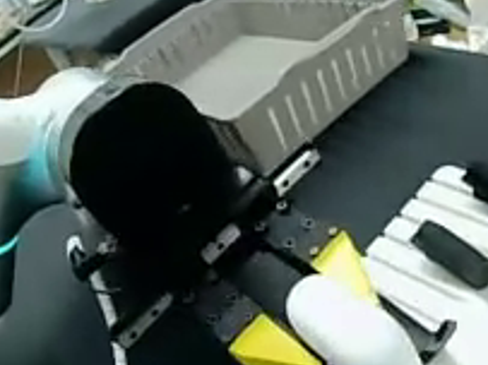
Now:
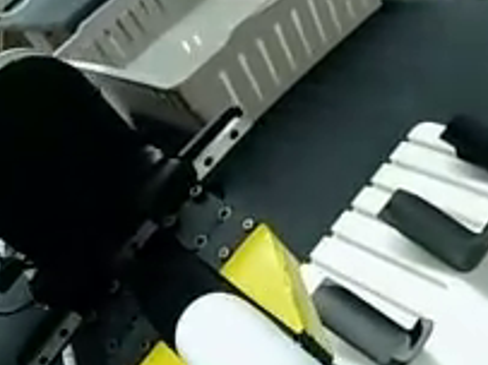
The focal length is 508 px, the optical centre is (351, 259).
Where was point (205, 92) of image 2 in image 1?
[256, 126]
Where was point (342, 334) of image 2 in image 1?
hidden
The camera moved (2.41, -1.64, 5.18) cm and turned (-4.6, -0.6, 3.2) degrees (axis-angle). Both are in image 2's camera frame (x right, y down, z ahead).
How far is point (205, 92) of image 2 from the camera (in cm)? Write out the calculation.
Same point in image 1: (256, 126)
Lens distortion: too large to triangulate
Estimated depth: about 34.2 cm
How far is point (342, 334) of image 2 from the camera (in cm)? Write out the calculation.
Same point in image 1: hidden, so can't triangulate
Estimated depth: about 22.8 cm
